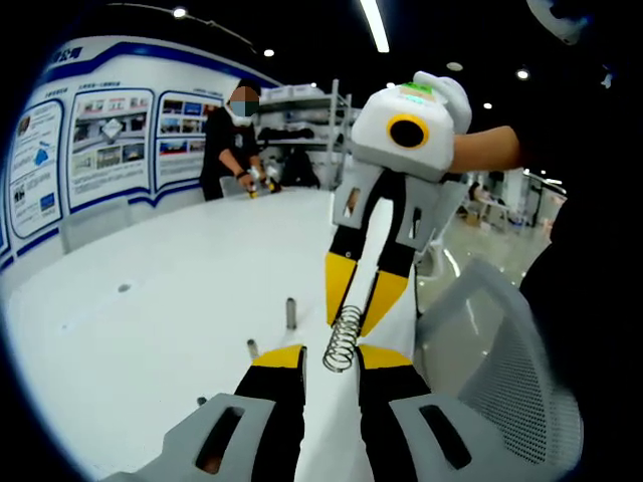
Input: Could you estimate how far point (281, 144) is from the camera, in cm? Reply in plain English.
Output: About 232.2 centimetres.
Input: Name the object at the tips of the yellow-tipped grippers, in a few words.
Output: a metal coil spring
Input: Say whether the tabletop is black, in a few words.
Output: No, it's white.
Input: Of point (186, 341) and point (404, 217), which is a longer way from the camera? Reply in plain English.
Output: The more distant is point (186, 341).
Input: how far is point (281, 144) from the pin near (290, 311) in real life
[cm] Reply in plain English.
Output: My estimate is 246.3 centimetres.
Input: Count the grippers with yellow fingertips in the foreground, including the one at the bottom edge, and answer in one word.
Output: Two
